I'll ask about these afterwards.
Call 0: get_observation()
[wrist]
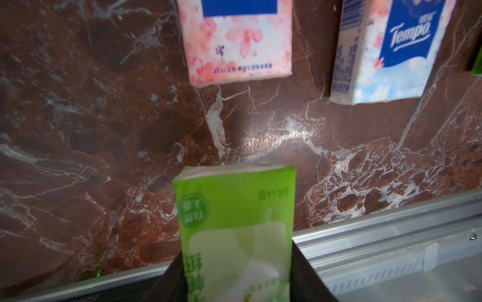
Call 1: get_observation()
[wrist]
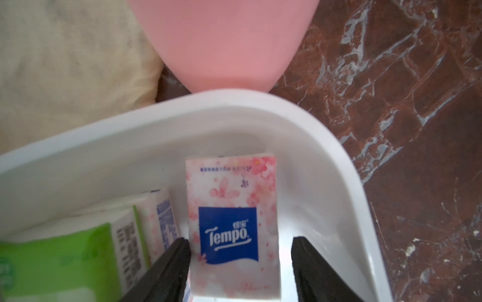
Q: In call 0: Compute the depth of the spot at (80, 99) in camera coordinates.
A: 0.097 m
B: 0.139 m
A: A: 0.097 m
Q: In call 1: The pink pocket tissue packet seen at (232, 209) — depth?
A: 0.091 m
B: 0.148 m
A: A: 0.091 m
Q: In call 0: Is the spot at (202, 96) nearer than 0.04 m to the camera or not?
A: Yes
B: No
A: B: No
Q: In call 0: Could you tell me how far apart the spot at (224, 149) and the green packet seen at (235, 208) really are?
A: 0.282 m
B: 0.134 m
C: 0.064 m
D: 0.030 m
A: C: 0.064 m
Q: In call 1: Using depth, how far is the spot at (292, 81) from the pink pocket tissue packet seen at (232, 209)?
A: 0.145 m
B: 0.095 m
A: B: 0.095 m
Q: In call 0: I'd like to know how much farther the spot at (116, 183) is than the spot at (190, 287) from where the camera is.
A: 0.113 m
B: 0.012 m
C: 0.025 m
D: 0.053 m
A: D: 0.053 m
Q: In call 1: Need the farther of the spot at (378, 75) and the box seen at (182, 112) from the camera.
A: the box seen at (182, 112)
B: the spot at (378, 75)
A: B: the spot at (378, 75)
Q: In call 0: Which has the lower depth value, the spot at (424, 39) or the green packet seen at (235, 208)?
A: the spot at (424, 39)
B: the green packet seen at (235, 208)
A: B: the green packet seen at (235, 208)
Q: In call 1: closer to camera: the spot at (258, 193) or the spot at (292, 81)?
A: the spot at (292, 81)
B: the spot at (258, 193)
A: B: the spot at (258, 193)
